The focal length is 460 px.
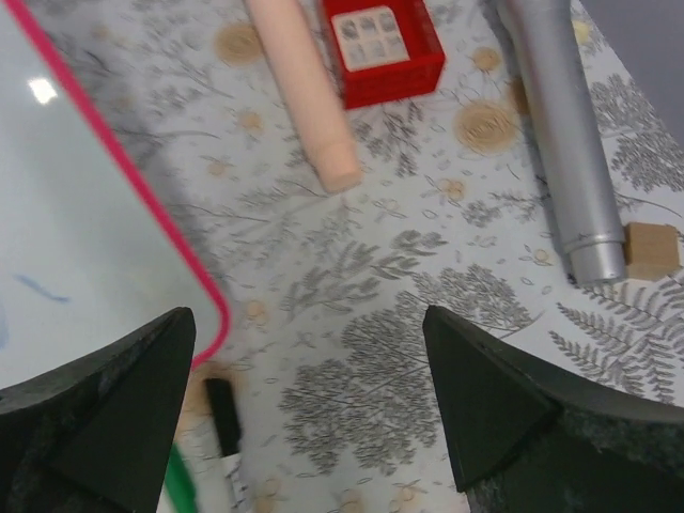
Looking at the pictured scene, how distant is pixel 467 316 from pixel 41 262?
0.723 ft

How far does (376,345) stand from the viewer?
0.875 feet

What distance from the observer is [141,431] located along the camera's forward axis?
0.332 ft

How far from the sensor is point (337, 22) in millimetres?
334

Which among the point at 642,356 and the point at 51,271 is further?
the point at 642,356

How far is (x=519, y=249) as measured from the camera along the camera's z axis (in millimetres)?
287

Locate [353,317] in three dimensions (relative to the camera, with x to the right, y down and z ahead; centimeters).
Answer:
(0.6, 3.6, 27.1)

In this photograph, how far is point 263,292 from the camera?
27.4cm

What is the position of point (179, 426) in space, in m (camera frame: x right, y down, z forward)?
(-0.090, 0.094, 0.248)

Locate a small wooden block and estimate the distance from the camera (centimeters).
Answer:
[652, 249], 26.4 centimeters

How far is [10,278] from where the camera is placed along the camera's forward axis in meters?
0.184

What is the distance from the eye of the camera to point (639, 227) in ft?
0.880

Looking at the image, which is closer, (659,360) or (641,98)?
(659,360)

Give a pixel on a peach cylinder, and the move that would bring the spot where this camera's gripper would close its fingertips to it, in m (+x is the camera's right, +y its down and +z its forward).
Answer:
(307,96), offset (-0.011, -0.118, 0.136)

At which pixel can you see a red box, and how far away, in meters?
(382,43), 0.331 meters

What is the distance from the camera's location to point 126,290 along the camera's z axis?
8.12 inches

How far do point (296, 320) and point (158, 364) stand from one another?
160 mm

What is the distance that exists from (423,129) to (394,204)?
0.058m

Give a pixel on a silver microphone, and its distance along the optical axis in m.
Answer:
[569, 139], 0.280 m

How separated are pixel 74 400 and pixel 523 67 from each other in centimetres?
32.0

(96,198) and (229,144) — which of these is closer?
(96,198)
